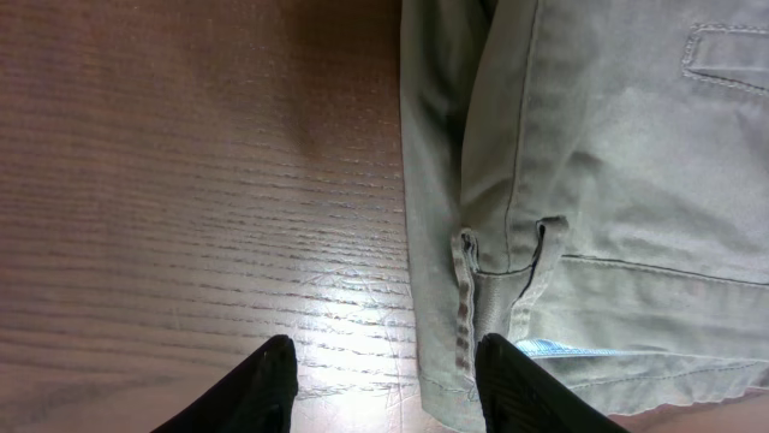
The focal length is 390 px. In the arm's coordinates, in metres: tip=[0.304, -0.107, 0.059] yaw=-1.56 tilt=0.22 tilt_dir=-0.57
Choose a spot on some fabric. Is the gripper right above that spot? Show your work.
Fabric: pixel (585, 102)
Where the gripper would land: (364, 254)
Offset right in the image: about 0.078 m
Offset up in the image: about 0.061 m
Image right, in the arm's axes = (cos(yaw), sin(yaw)) = (cos(-1.56), sin(-1.56)) = (0.011, -1.000)
Image up, in the arm's axes = (-sin(yaw), cos(yaw)) = (1.000, 0.011)
Move = offset right * image right + offset up * image up = 0.078 * (0.011, -1.000) + 0.061 * (1.000, 0.011) = (0.062, -0.077) m
New position = tip + move = (0.304, -0.107) + (0.062, -0.077) = (0.366, -0.184) m
Length of the move = sqrt(0.062^2 + (-0.077)^2) = 0.099 m
Lined up (within 0.02 m)? 0.099 >= 0.02, so no
